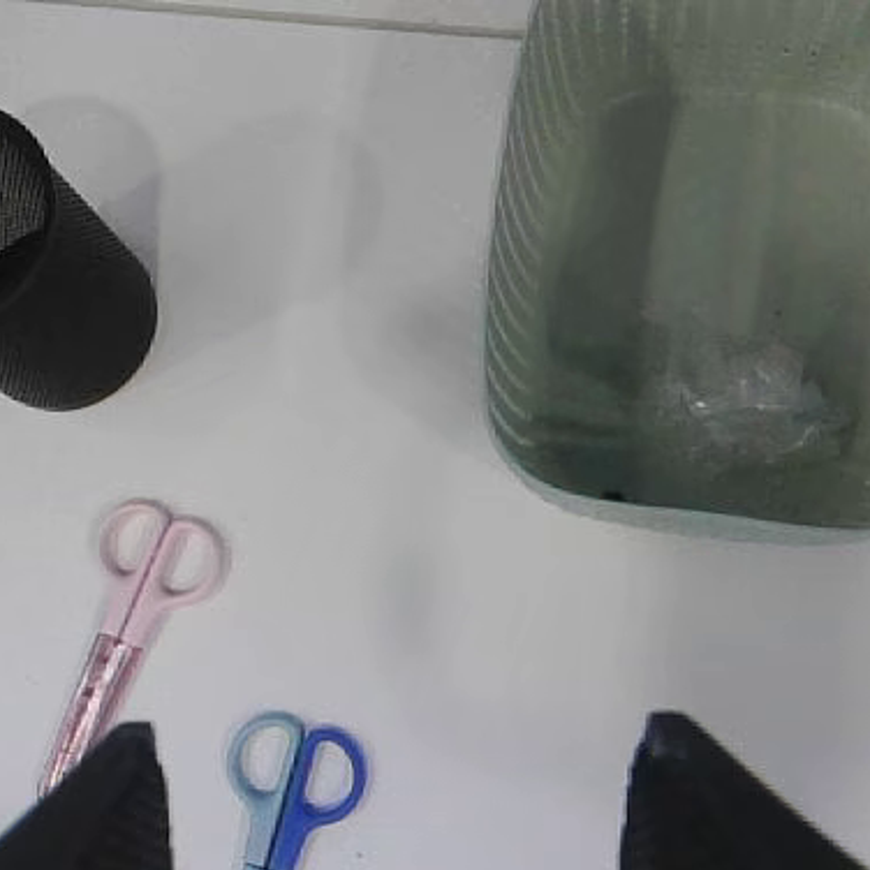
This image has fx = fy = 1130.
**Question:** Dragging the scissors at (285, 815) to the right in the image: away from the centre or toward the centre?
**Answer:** toward the centre

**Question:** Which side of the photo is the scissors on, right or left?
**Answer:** left

